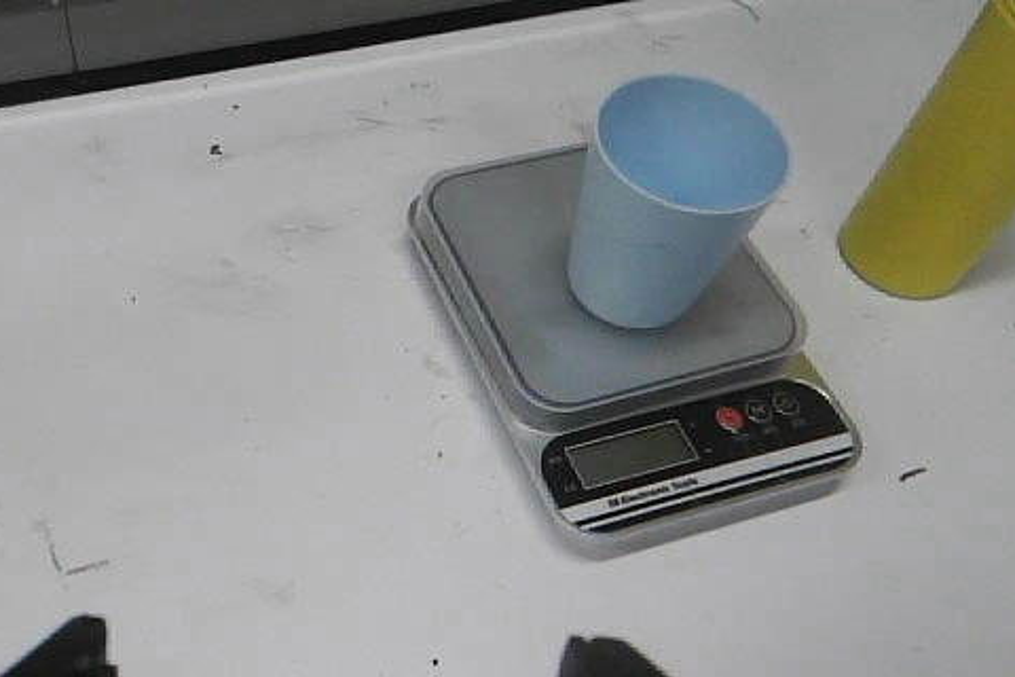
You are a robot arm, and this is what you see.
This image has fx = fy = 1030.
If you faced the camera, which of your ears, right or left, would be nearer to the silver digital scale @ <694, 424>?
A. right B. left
B
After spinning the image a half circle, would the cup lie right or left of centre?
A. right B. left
B
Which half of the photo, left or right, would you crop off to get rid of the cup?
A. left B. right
B
